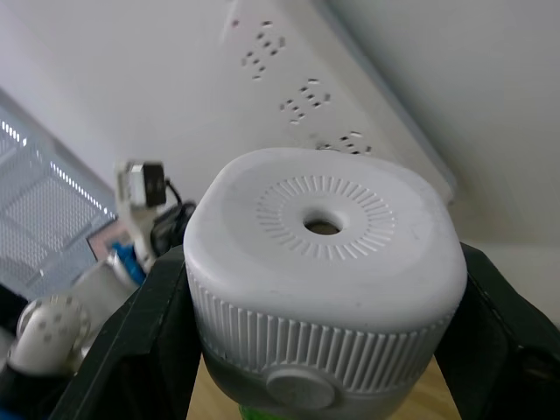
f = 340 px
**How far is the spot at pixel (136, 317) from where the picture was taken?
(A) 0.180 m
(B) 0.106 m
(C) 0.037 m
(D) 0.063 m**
D

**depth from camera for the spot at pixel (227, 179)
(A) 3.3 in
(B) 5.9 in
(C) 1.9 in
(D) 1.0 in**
A

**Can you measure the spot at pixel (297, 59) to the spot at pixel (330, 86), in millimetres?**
24 mm

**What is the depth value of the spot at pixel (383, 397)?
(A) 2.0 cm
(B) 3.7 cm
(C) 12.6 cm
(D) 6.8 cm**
D

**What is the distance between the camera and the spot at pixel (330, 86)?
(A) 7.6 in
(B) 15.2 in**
A

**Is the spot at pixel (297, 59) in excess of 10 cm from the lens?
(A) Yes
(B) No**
A

